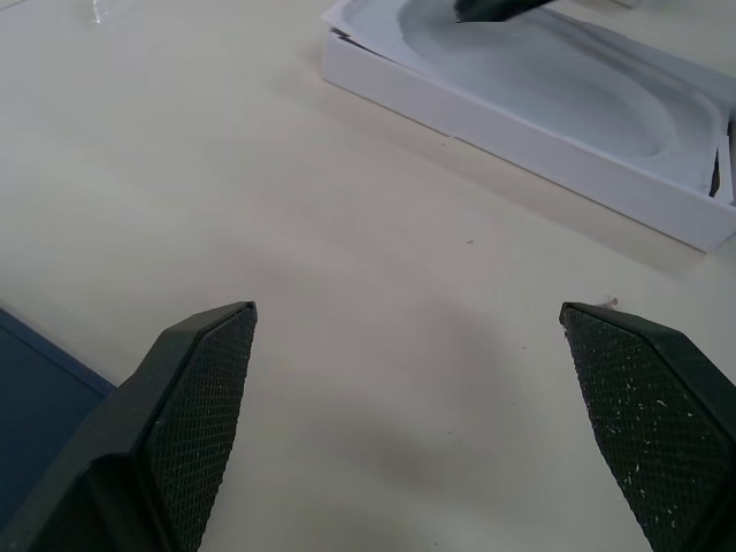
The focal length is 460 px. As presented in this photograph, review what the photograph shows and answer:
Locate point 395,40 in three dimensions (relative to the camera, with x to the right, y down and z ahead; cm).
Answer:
(1.0, -9.7, 18.6)

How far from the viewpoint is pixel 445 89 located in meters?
0.18

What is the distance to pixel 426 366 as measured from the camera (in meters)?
0.13

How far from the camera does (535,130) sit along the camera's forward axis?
0.556 ft

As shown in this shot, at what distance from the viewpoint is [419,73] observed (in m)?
0.18

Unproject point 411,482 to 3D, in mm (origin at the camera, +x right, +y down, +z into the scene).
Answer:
(10, 49, 107)

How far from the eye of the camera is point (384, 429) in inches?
4.52

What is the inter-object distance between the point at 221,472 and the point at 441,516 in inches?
2.10

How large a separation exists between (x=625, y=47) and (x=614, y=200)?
112mm

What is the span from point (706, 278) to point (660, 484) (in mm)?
135

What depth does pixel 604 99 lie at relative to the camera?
0.21m

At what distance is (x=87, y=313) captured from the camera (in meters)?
0.13

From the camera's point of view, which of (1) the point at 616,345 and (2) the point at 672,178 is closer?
(1) the point at 616,345

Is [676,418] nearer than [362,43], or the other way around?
[676,418]

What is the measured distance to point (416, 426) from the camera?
0.383ft

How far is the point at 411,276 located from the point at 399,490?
0.221 feet

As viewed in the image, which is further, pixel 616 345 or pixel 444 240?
pixel 444 240

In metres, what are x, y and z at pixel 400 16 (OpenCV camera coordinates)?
(0.014, -0.115, 0.200)

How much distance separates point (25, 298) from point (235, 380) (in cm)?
8.5

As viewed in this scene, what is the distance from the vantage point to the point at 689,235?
17.4 cm

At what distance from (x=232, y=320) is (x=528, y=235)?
0.397 ft
